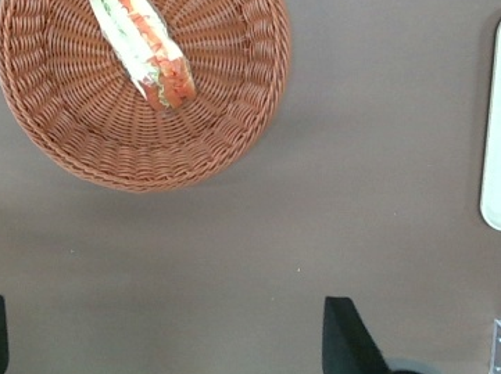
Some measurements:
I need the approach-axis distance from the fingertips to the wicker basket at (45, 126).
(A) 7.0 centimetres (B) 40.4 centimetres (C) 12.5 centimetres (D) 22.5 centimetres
B
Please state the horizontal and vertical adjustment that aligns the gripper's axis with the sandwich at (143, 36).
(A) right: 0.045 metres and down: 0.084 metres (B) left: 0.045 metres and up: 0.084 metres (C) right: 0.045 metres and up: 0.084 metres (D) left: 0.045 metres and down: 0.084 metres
B
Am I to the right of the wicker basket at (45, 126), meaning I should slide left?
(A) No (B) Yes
B
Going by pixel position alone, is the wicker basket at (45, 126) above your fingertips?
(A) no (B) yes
B
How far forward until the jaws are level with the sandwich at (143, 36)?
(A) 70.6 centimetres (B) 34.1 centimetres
B
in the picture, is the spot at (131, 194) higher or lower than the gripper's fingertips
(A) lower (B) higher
B
